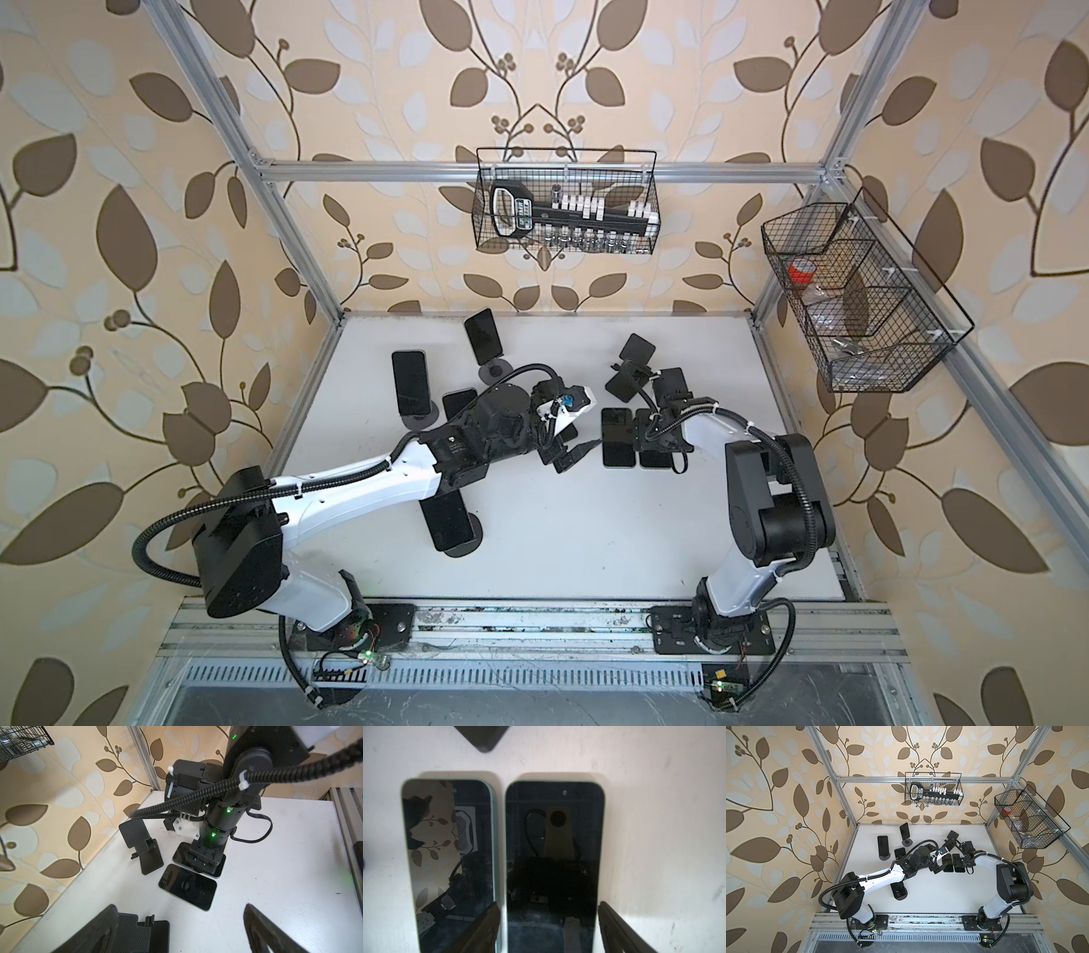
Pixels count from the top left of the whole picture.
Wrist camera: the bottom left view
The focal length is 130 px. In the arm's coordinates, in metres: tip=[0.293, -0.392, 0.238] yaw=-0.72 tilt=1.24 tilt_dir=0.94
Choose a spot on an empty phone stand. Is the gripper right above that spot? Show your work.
Empty phone stand: at (141, 845)
Where the gripper would land: (207, 947)
Offset right in the picture ≈ -0.147 m
Offset up in the picture ≈ 0.209 m
Picture right, in the arm's axes = (cos(yaw), sin(yaw)) = (cos(-0.72), sin(-0.72)) = (0.752, -0.659)
Picture up, in the arm's axes = (-sin(yaw), cos(yaw)) = (0.659, 0.752)
Move = offset right · picture right + offset up · picture up = -0.147 · (0.752, -0.659) + 0.209 · (0.659, 0.752) = (0.027, 0.254) m
Target = tip + move = (0.293, -0.392) + (0.027, 0.254) = (0.320, -0.138) m
Length of the move = √(0.027² + 0.254²) = 0.255 m
Lined up (within 0.02 m)? 0.255 ≥ 0.02, so no
